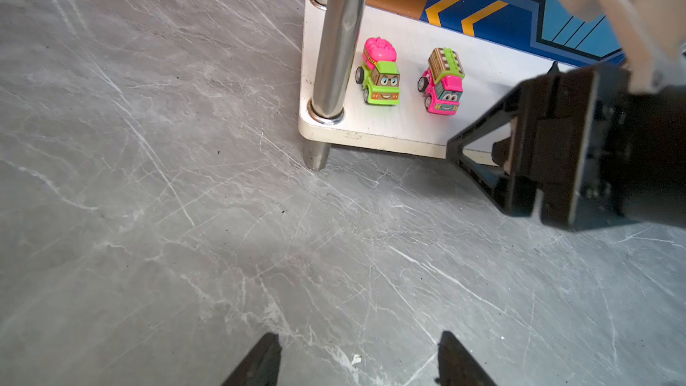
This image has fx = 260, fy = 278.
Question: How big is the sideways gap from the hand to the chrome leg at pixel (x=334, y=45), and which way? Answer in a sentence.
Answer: Laterally, the chrome leg at pixel (x=334, y=45) lies away from the gripper tips by 0.6 inches to the left.

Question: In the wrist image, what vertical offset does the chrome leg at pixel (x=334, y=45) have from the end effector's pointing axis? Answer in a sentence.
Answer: On the wrist cam picture, the chrome leg at pixel (x=334, y=45) is away from where the fingers aim, vertically, by 3.7 inches up.

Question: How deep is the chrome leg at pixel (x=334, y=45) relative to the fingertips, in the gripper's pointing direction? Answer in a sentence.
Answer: The forward offset of the chrome leg at pixel (x=334, y=45) from the gripper's fingertips along the tool axis is 4.8 inches.

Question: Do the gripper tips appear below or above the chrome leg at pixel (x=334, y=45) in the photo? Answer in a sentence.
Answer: In the photo, the gripper tips are below the chrome leg at pixel (x=334, y=45).

